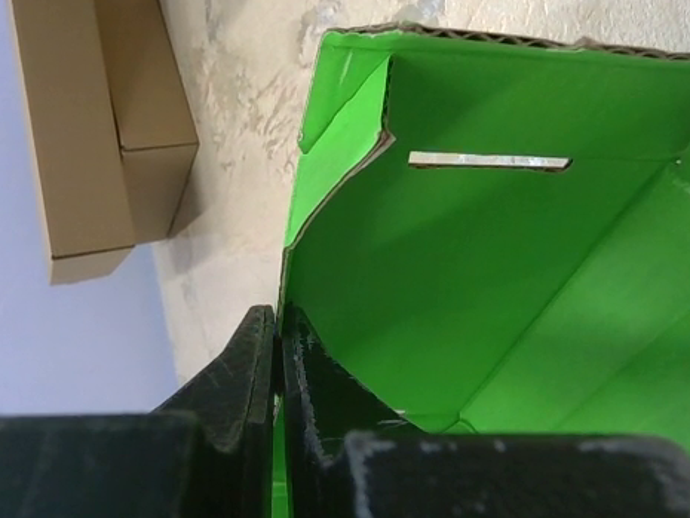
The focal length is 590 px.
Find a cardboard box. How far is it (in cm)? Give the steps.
Pixel: (113, 135)
Opposite edges: (29, 124), (186, 101)
Apparent span = √((186 - 29)² + (124 - 101)²) = 159 px
True span ≈ 12.3 cm
Distance from the camera = focal length × true span / apparent span = 590 × 12.3 / 159 = 45.6 cm
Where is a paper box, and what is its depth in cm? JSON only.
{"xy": [518, 239], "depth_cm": 14.7}
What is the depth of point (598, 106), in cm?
11.5
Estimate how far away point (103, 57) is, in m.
0.46
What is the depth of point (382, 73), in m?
0.10
